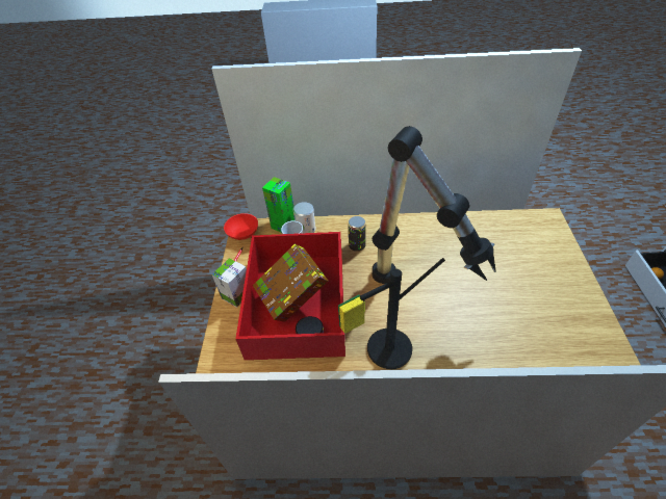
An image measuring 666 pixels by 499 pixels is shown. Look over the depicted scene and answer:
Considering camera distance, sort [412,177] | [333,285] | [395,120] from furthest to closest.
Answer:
[412,177], [395,120], [333,285]

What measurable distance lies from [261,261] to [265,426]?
21.82 inches

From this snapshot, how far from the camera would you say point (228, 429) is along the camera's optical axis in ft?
4.173

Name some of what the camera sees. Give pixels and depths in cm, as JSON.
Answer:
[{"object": "box", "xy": [279, 203], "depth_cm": 151.4}, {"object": "jar", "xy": [357, 233], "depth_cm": 147.7}, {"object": "bowl", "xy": [240, 227], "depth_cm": 166.2}]

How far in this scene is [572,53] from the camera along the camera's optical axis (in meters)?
1.488

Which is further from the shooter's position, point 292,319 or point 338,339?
point 292,319

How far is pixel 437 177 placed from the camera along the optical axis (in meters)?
1.065

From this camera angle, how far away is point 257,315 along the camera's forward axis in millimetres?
1383

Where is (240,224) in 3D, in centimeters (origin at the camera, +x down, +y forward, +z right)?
(-9.8, 166.6, -35.4)

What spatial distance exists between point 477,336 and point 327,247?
563 mm

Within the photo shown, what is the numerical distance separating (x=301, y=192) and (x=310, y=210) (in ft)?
1.393

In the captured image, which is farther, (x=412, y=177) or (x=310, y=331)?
(x=412, y=177)

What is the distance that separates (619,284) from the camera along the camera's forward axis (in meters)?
2.165

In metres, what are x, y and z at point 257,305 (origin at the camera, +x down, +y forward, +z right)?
(0.181, 1.410, -0.246)

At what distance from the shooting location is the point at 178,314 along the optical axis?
7.148 ft

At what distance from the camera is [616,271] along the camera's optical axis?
2.218 m

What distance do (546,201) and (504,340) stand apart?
1633 millimetres

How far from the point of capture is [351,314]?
1028mm
